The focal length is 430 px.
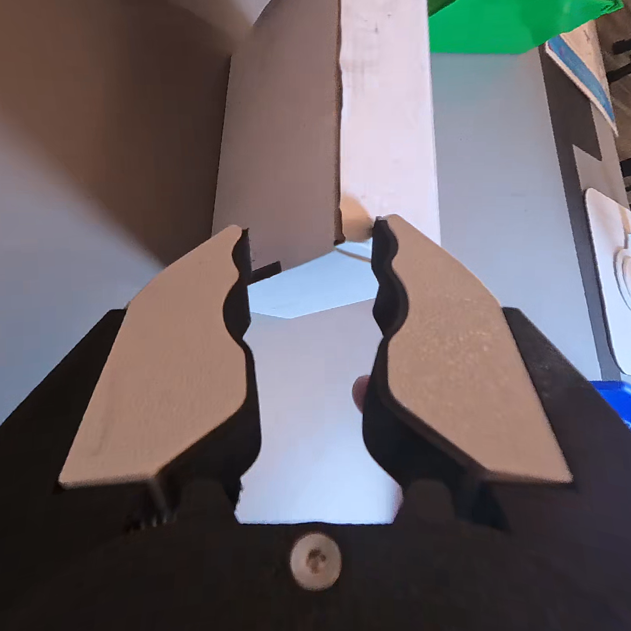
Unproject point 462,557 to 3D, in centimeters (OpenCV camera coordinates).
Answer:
(1.7, 2.7, 5.4)

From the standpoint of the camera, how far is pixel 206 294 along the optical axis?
98mm

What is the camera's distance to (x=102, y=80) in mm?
198

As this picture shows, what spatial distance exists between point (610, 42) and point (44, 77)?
427.0cm

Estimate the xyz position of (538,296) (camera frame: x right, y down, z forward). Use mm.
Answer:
(211, -23, 410)

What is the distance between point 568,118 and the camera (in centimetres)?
53.3

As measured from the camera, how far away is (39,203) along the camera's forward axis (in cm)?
17.9

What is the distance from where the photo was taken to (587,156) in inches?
21.48

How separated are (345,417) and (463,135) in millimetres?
282

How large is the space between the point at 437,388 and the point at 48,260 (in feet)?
0.56

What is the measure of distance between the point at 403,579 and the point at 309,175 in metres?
0.13

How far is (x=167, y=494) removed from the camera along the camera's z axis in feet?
0.23

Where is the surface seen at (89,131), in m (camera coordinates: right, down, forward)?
(-0.106, -0.088, 0.193)

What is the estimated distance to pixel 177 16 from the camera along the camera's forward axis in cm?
22.4

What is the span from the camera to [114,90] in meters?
0.20

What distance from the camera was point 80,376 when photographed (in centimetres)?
7.9
